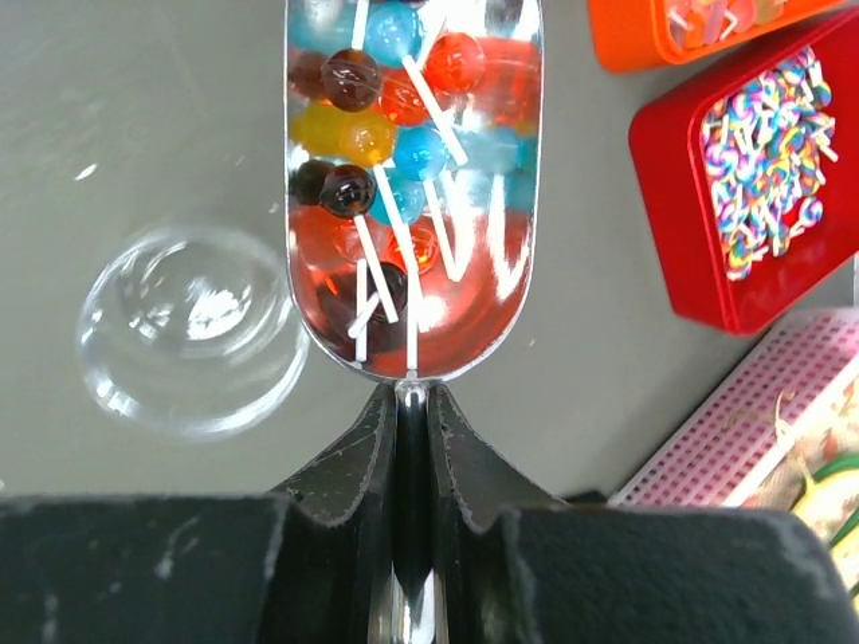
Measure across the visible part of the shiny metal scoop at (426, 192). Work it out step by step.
Real size ~ 6.4 cm
Endpoints: (287, 192), (536, 192)
Size in the image = 536 - 287 = 249 px
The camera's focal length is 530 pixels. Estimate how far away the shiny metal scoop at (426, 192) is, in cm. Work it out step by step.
Distance from the camera = focal length * real size / size in the image = 530 * 6.4 / 249 = 13.6 cm
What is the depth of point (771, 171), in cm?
41.6
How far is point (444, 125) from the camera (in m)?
0.130
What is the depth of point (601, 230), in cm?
39.0
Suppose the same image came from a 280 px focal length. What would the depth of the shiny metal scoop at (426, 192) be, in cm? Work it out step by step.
Distance from the camera = focal length * real size / size in the image = 280 * 6.4 / 249 = 7.2 cm
